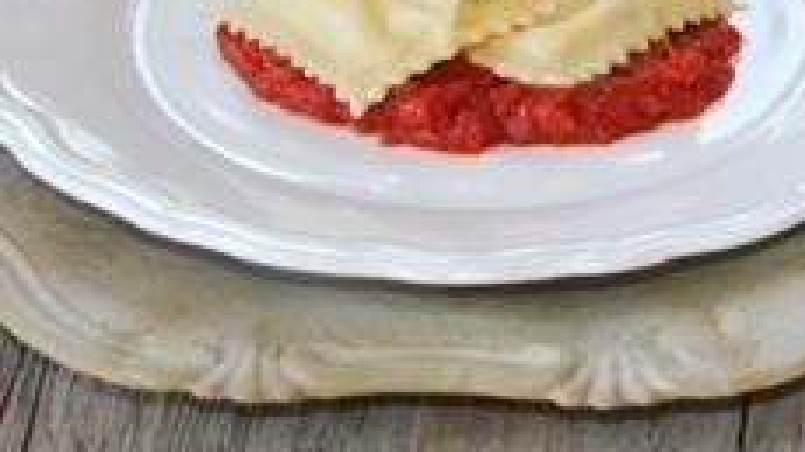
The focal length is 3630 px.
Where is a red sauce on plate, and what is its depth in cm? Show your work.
Location: (477, 89)
Edges: (218, 40), (708, 103)
Size in the image = sqrt((708 - 218)**2 + (103 - 40)**2) = 494 px
Actual size ~ 14.1 cm
Distance from the camera = focal length * actual size / size in the image = 3630 * 14.1 / 494 = 103.6 cm
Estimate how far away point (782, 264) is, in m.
0.984
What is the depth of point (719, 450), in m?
0.955
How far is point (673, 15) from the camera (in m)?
1.067
